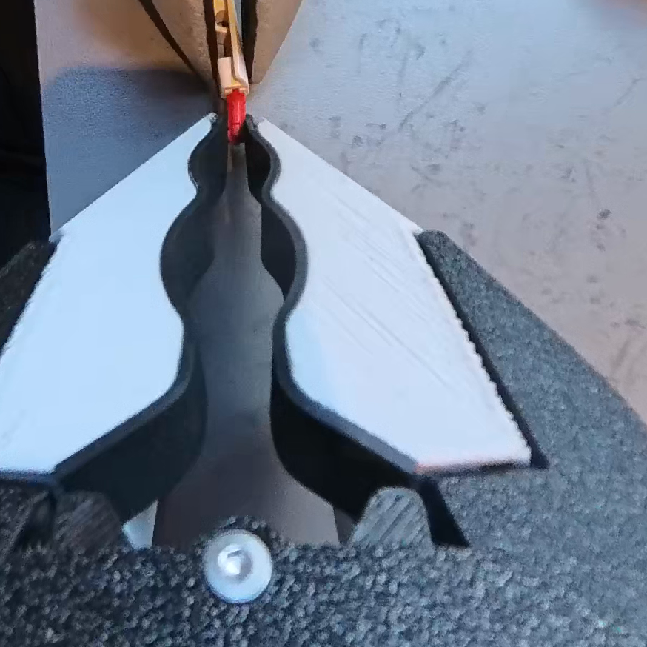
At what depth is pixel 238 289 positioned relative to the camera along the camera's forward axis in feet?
0.489

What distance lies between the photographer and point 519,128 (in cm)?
16.5

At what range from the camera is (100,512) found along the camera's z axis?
0.062m

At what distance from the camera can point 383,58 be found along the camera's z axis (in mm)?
157

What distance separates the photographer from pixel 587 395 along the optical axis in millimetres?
80

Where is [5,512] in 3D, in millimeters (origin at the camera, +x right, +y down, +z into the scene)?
(-32, 18, 61)

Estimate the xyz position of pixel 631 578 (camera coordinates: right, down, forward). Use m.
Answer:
(0.027, 0.022, 0.066)

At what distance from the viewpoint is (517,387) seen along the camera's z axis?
80mm

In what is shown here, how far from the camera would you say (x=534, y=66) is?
6.54 inches

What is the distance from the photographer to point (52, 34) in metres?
0.136

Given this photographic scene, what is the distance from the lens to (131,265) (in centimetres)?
8.8
